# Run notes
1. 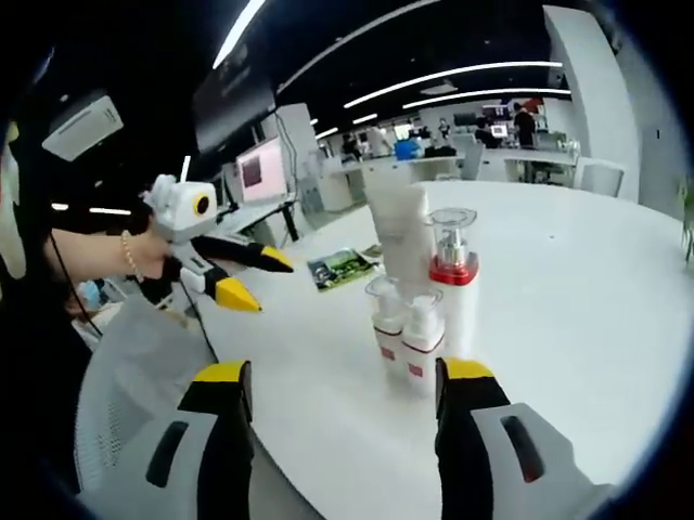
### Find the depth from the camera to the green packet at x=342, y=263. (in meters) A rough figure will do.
about 0.51 m

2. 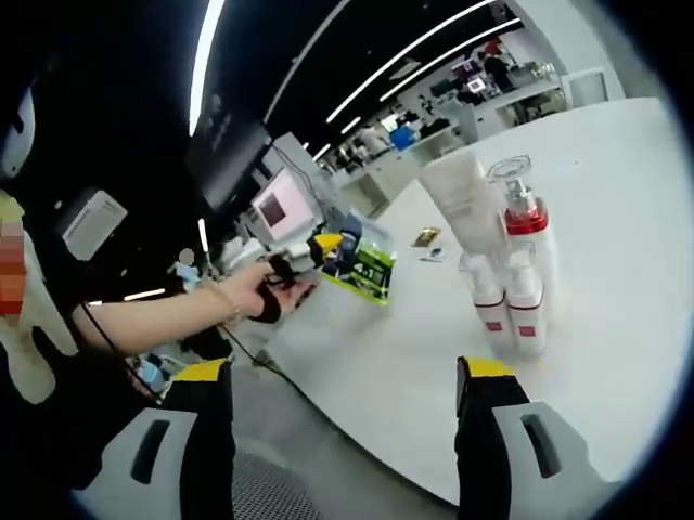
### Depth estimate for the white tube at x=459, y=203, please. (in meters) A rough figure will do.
about 0.17 m

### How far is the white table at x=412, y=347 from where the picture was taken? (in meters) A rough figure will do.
about 0.28 m

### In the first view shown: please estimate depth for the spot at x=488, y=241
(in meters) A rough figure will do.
about 0.43 m

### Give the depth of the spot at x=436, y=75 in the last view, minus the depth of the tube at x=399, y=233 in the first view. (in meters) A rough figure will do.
3.39 m

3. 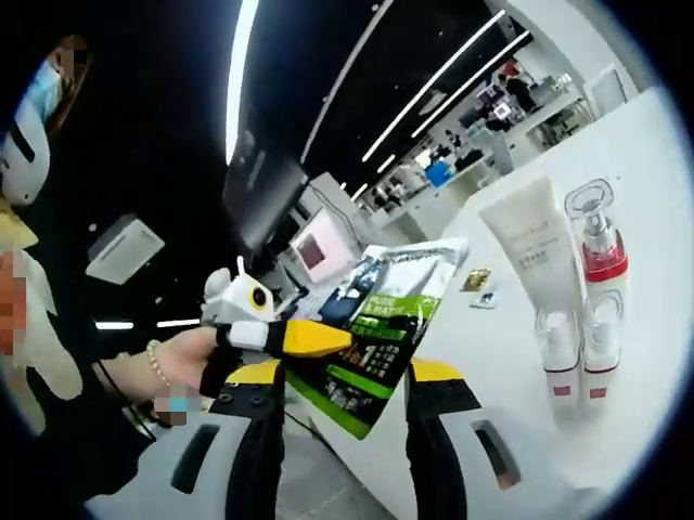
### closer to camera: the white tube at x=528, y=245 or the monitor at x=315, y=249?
the white tube

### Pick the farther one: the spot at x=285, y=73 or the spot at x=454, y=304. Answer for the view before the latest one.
the spot at x=285, y=73

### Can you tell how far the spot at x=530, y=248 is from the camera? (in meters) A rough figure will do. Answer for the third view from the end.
about 0.35 m

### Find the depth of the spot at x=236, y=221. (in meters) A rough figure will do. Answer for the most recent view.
about 1.03 m

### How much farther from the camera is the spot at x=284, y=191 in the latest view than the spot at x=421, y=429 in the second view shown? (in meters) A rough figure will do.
0.51 m

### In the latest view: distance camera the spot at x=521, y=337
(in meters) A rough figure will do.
about 0.22 m

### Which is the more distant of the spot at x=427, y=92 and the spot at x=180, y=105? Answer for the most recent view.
the spot at x=427, y=92

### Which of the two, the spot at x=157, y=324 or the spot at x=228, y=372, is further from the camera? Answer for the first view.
the spot at x=157, y=324

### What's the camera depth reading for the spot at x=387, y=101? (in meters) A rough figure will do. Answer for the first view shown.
about 4.50 m

